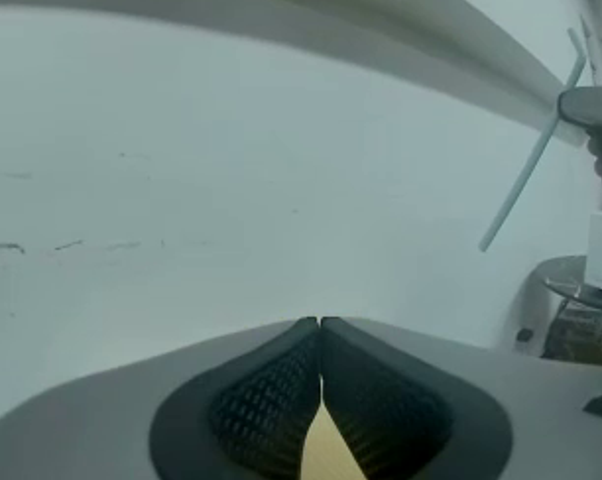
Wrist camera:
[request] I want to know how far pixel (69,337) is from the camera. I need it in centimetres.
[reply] 39.0 centimetres
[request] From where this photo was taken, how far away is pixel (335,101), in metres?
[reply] 0.523 metres
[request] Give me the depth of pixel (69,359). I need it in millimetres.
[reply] 393 millimetres
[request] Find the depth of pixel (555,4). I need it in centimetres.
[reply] 81.2 centimetres
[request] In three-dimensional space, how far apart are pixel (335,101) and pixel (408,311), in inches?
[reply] 21.1 inches
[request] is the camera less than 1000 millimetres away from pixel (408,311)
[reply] yes
